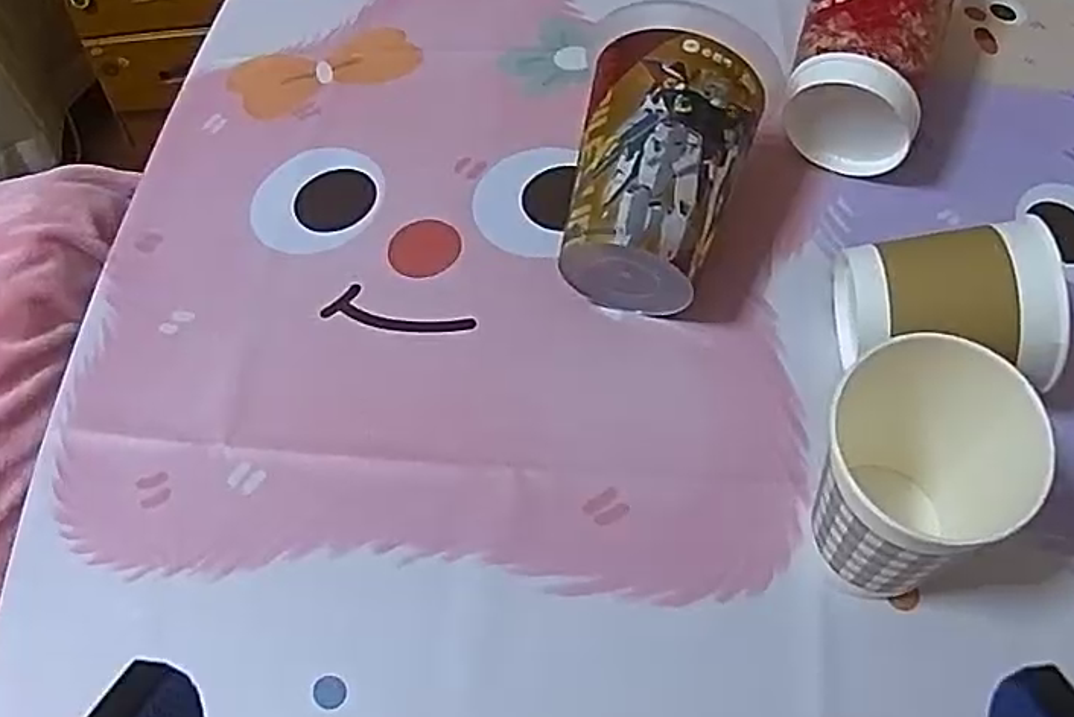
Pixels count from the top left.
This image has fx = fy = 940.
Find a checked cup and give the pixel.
[931, 474]
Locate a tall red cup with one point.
[870, 25]
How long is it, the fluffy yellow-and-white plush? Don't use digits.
Not visible
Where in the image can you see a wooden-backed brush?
Not in the image
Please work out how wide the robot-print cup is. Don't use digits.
Six centimetres
